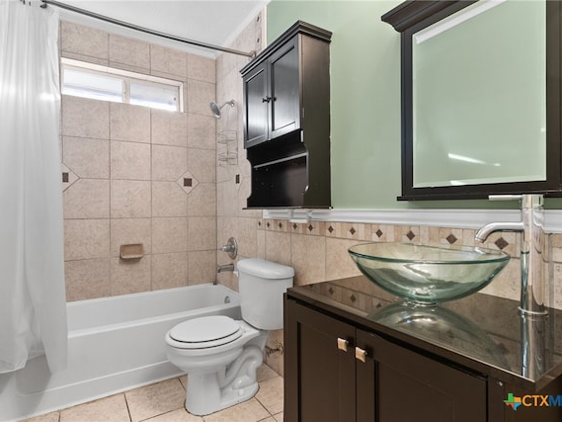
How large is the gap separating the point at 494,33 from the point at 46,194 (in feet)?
6.76

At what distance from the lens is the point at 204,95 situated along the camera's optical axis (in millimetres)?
2982

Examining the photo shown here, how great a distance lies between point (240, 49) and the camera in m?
2.58

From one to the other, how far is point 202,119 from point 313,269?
1923mm

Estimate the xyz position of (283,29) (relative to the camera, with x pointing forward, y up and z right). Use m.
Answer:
(2.02, 1.15, 0.02)

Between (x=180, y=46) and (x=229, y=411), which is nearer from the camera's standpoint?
(x=229, y=411)

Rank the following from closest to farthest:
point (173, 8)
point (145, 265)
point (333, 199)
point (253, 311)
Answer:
point (333, 199), point (253, 311), point (173, 8), point (145, 265)

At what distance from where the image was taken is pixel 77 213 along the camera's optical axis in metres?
2.46

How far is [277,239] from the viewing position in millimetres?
2100

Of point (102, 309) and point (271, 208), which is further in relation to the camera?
point (102, 309)

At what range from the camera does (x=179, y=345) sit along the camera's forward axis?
5.45 feet

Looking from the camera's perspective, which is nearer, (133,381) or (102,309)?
(133,381)

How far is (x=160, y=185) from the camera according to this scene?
9.11 ft

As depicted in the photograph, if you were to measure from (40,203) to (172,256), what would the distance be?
1.30m

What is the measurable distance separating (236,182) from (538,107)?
206 centimetres

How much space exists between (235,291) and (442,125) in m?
2.06

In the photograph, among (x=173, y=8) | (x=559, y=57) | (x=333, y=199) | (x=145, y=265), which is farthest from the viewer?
(x=145, y=265)

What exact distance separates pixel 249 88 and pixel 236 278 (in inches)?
58.8

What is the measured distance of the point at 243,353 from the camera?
1.97 meters

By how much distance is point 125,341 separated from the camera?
1.98 meters

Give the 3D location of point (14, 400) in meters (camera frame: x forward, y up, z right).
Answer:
(1.67, -1.01, -1.43)

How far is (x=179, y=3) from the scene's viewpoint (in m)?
2.22

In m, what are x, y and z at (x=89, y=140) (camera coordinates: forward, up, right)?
(2.49, 0.55, -1.51)
